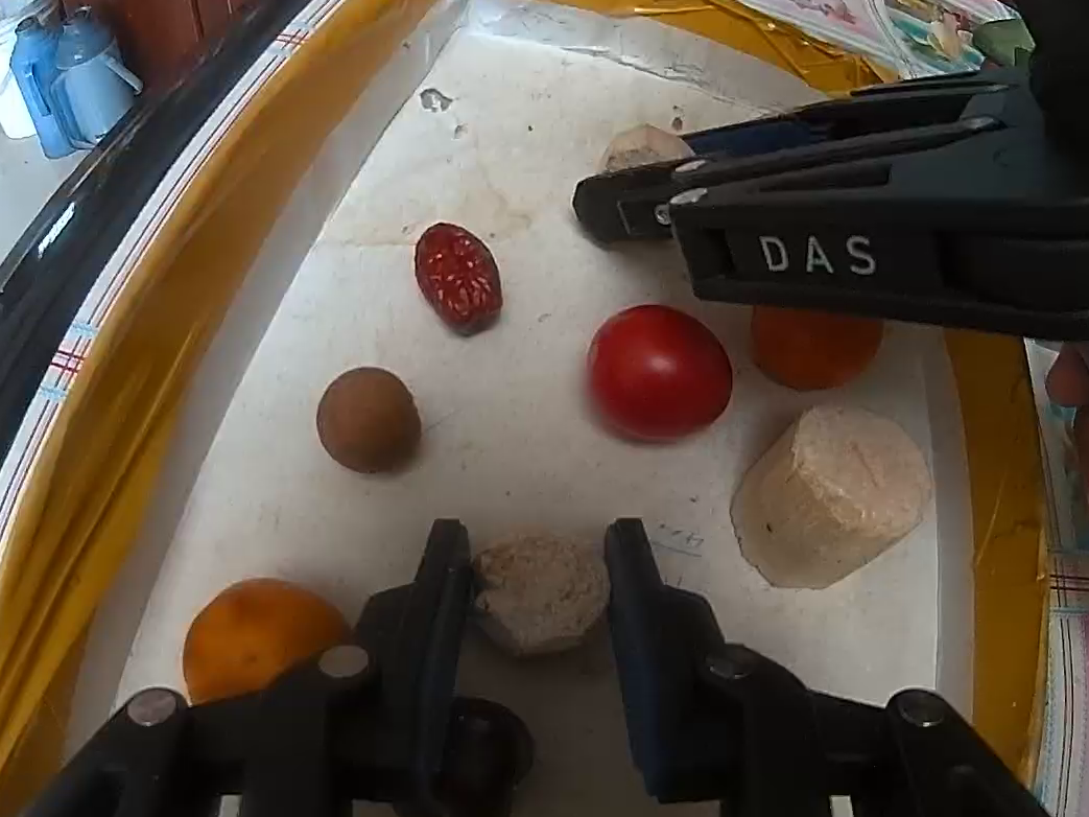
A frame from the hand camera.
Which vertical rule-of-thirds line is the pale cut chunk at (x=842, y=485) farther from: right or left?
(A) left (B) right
(A)
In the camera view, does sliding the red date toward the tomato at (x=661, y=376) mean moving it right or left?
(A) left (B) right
(B)
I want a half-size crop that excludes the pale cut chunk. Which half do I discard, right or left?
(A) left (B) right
(B)
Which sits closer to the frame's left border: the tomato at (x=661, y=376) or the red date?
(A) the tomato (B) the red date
(B)
